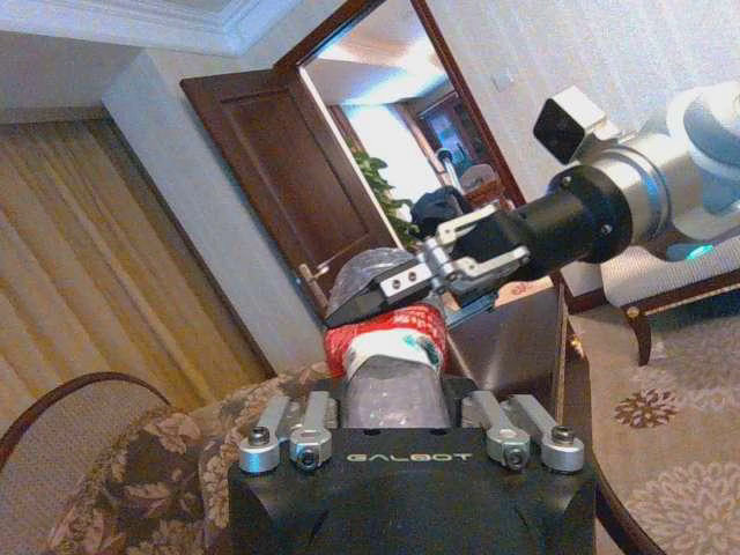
For this image, determine the depth of the surface at 272,337. Round it.
Roughly 251 cm
For this image, determine the depth of the surface at 622,71. Round it.
Roughly 204 cm
For this image, determine the depth of the surface at 349,43. Round it.
Roughly 388 cm
For this image, determine the depth of the surface at 174,44. Round it.
Roughly 231 cm
